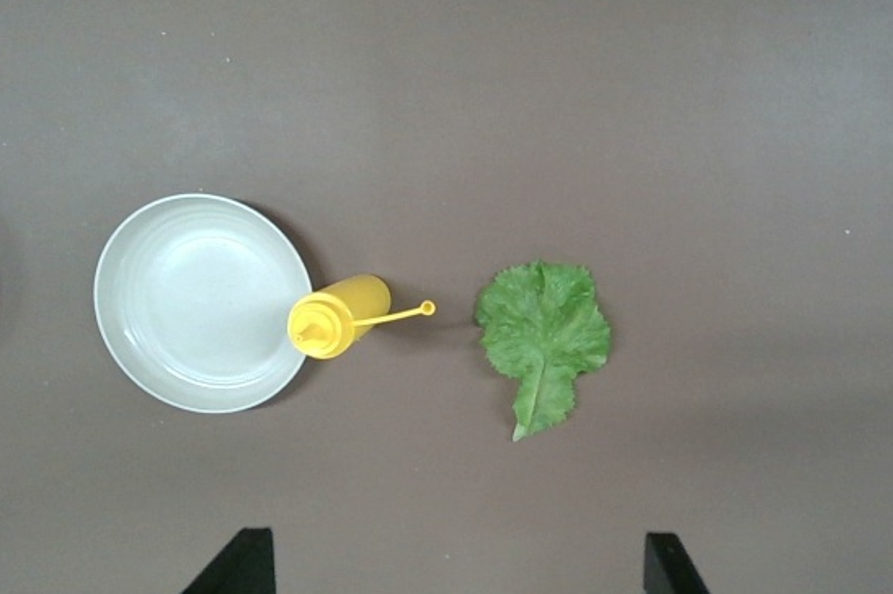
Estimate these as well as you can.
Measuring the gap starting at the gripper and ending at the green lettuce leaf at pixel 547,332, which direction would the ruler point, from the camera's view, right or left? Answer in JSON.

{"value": "right"}

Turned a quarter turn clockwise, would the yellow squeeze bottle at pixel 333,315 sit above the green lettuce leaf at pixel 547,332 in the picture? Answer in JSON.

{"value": "yes"}

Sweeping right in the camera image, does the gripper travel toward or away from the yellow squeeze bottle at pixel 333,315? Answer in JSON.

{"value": "away from"}

